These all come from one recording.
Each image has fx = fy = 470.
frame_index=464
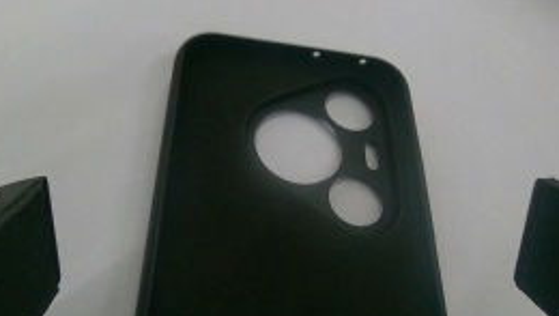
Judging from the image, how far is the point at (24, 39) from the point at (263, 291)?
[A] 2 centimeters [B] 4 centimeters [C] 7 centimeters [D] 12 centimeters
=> D
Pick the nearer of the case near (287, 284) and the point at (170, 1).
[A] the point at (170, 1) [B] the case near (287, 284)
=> B
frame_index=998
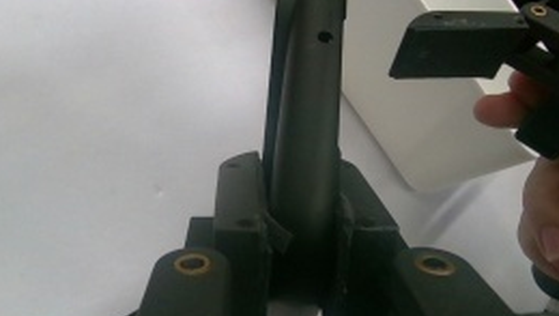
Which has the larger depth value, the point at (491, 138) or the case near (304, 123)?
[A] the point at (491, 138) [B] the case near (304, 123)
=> A
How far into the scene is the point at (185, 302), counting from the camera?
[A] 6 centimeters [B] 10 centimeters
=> A
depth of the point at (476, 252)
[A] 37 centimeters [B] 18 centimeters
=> A
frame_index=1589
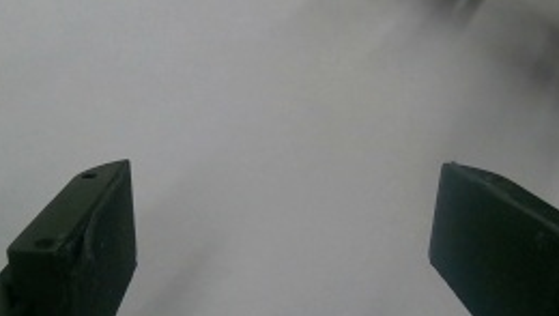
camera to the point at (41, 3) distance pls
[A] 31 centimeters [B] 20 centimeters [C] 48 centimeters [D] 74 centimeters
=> B
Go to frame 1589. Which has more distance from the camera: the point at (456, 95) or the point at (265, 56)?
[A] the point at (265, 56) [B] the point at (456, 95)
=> B
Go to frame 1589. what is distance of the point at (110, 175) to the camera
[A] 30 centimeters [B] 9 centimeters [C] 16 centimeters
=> B
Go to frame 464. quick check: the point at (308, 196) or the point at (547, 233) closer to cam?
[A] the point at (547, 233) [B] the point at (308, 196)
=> A
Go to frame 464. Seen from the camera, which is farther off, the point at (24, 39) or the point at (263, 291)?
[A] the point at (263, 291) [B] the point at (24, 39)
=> B
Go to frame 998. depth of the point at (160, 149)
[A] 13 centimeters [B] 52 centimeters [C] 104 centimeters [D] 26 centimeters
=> D
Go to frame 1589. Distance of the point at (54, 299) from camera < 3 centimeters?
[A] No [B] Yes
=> A
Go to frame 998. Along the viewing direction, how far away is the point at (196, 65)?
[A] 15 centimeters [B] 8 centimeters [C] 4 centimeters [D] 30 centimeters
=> D
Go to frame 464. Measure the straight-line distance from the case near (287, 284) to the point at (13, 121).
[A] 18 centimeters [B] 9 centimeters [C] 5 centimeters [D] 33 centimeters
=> B
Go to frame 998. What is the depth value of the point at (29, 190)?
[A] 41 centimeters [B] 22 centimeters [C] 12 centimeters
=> B
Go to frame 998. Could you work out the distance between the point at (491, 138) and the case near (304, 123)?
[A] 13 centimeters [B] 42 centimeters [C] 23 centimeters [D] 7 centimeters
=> C
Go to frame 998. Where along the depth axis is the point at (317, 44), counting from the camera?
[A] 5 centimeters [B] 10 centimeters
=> B
